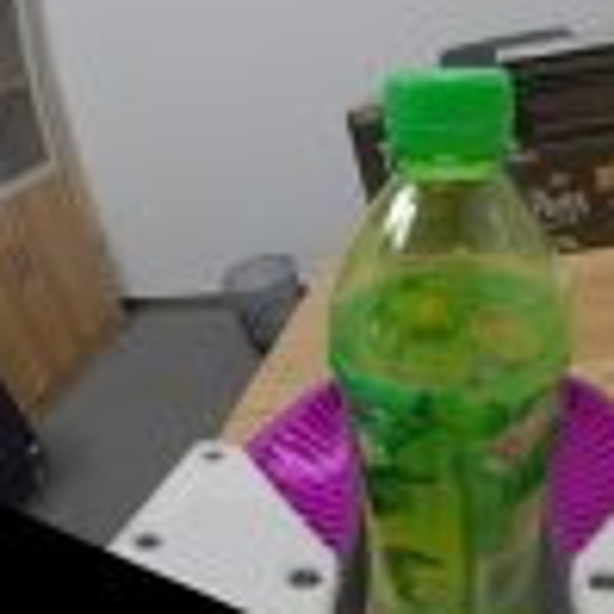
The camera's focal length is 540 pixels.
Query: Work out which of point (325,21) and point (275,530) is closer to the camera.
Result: Point (275,530)
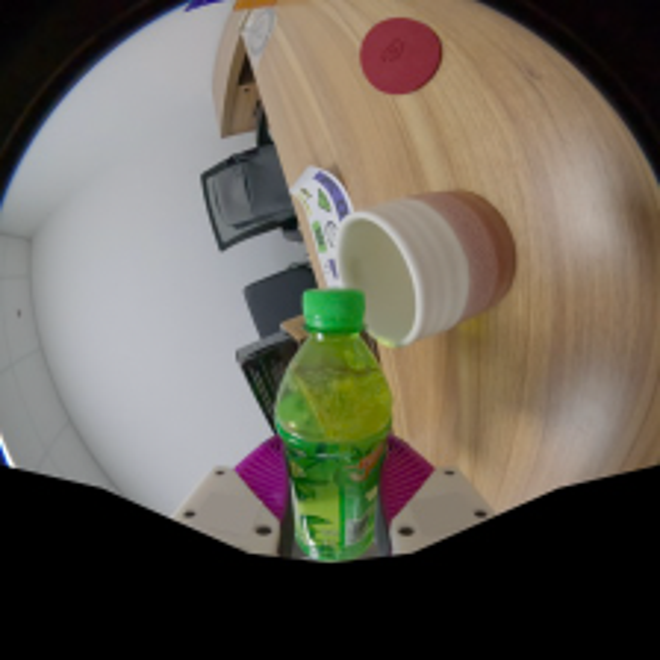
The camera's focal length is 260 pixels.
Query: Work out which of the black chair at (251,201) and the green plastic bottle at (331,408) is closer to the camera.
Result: The green plastic bottle
